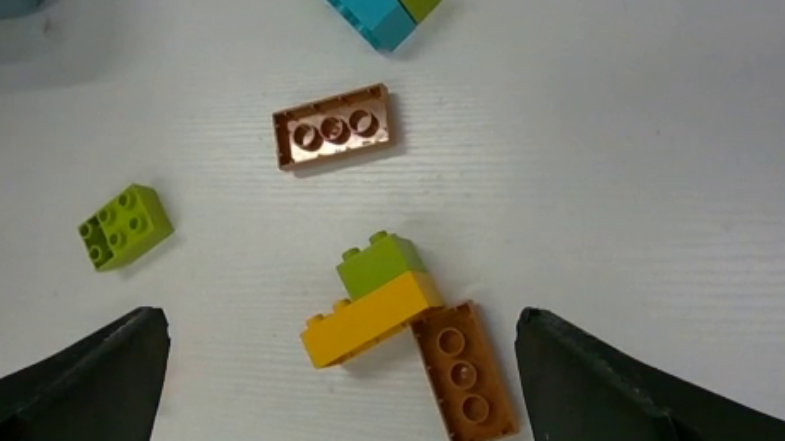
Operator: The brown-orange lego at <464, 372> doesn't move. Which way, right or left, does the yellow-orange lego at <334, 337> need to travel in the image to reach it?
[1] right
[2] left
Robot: 1
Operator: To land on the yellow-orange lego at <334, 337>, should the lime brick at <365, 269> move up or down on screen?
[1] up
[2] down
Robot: 2
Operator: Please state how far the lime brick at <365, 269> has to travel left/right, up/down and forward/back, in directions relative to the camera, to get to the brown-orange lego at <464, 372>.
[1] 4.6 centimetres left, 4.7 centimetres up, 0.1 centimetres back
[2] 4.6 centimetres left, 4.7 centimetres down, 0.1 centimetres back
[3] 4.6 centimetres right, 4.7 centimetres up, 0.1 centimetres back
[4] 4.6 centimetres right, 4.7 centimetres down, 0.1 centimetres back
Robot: 4
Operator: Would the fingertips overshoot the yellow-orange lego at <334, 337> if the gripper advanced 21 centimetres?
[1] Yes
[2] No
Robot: 1
